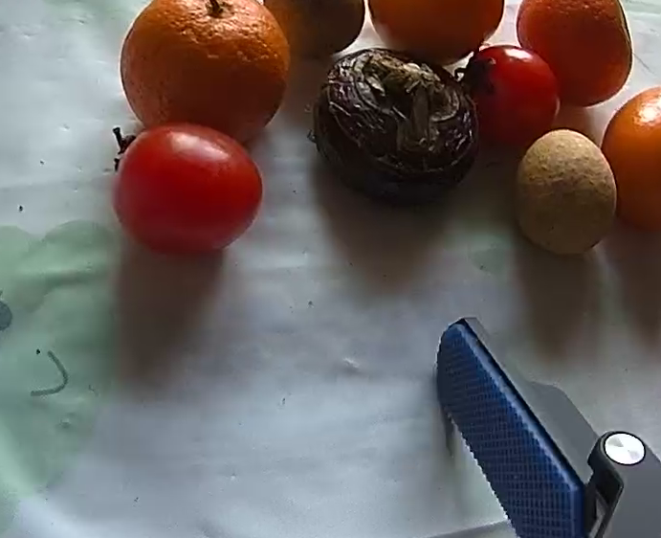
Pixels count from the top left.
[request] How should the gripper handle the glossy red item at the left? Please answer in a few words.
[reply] Gently, with light pressure to avoid bruising.
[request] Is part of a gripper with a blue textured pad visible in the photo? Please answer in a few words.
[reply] Yes, at the lower right.
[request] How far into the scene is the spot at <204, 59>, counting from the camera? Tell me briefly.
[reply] Depth: 4 in.
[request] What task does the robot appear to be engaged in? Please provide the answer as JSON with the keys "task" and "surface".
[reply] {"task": "approaching assorted produce, possibly to pick up an item", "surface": "pale covering with green printed shapes"}
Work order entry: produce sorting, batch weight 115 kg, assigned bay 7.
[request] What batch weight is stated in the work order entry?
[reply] The stated batch weight is 115 kg.
